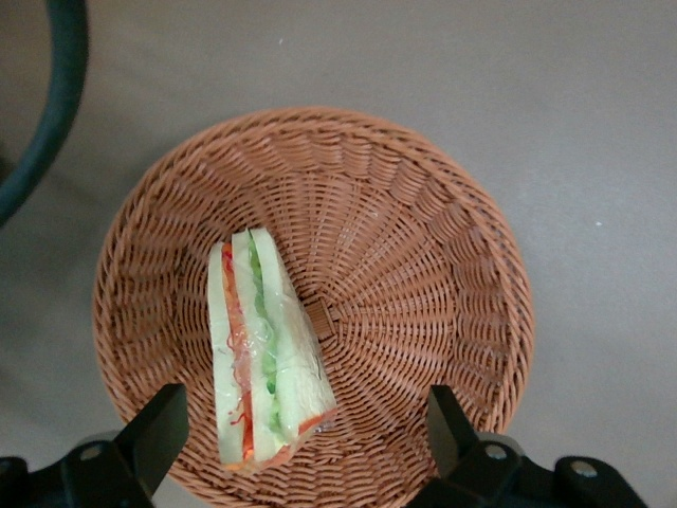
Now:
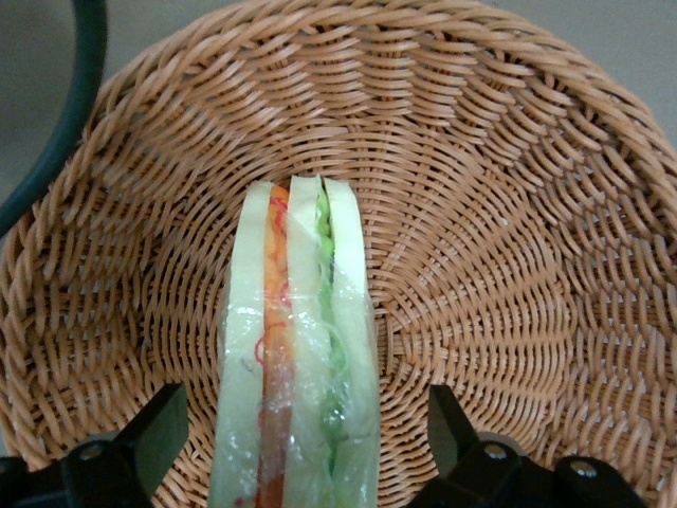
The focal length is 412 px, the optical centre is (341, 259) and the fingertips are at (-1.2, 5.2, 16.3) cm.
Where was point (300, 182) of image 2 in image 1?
[237, 237]
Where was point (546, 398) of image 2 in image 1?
[440, 358]
